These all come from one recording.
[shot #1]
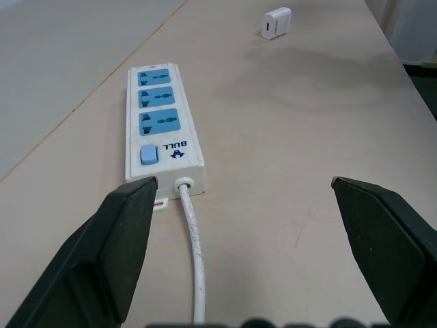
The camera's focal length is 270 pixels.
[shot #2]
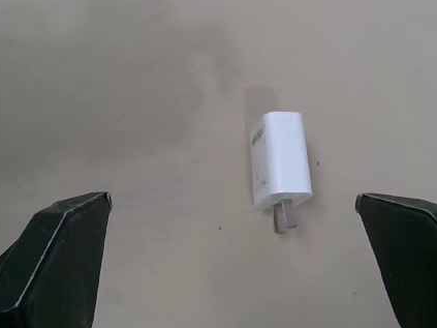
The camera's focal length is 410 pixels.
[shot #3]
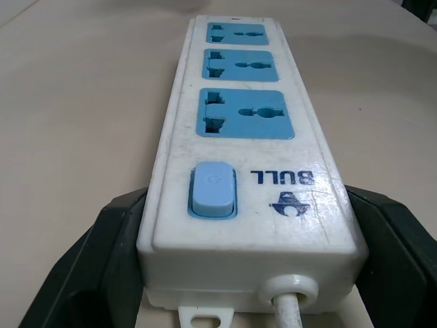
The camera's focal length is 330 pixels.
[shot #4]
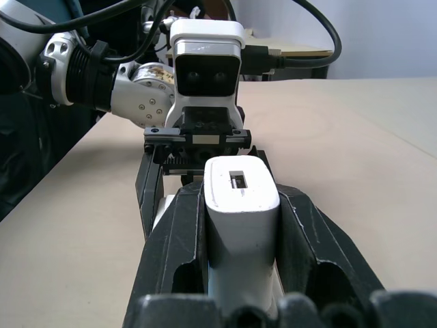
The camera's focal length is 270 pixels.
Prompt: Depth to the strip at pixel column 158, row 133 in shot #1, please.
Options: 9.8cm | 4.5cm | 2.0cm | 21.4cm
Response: 21.4cm

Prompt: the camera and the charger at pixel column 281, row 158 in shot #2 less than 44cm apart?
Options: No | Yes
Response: Yes

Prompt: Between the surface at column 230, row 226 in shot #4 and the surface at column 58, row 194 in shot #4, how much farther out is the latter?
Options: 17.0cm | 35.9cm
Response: 17.0cm

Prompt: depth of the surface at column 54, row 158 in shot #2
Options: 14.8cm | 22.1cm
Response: 22.1cm

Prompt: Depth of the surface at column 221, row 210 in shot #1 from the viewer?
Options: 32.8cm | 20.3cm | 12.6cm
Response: 20.3cm

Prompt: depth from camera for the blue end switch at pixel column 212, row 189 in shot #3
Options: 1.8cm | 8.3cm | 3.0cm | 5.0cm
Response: 8.3cm

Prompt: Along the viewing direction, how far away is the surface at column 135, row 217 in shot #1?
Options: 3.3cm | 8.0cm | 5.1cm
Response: 8.0cm

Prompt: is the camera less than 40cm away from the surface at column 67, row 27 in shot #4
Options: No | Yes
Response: Yes

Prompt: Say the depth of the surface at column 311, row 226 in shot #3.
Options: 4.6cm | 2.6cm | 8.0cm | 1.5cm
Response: 8.0cm

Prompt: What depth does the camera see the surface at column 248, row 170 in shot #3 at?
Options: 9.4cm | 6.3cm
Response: 9.4cm

